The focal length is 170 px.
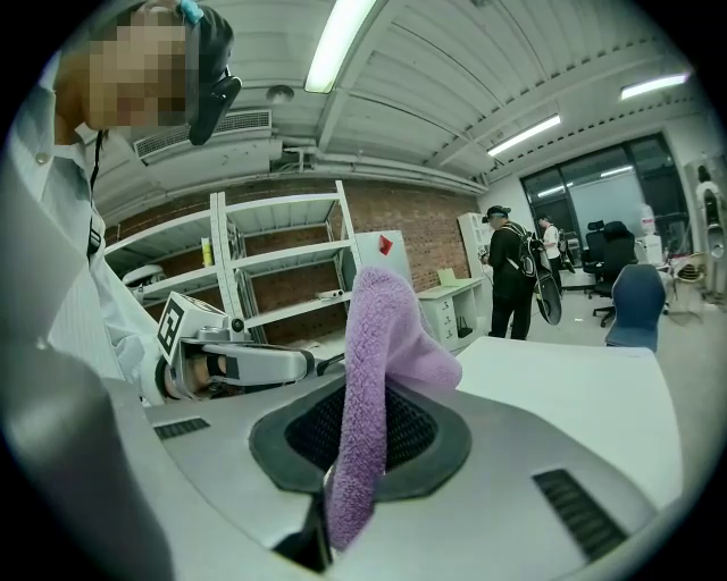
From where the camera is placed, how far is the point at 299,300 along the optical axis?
6.057 ft

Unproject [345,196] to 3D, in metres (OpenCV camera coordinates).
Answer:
(-0.275, -1.303, 2.160)

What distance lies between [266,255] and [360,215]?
1508 millimetres

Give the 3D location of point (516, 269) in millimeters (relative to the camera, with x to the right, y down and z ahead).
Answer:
(1418, -214, 1310)

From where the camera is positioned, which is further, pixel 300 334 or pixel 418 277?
pixel 418 277

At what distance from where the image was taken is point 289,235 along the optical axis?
1824 mm

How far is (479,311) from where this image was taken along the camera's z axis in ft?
8.35

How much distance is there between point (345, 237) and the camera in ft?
5.04

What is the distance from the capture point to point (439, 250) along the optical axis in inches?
111.64

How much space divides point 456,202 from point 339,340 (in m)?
3.65

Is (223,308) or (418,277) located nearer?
(223,308)

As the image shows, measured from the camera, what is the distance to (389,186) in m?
2.47

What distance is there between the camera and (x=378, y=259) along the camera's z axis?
1.54m

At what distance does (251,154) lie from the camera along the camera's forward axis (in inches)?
49.69

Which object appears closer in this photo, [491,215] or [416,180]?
[491,215]

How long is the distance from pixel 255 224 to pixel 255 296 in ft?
2.39

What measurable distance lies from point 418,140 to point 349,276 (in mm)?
2338

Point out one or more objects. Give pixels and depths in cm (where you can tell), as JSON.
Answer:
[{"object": "cloth", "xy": [375, 376]}, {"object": "red sign", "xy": [389, 243], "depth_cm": 159.9}]
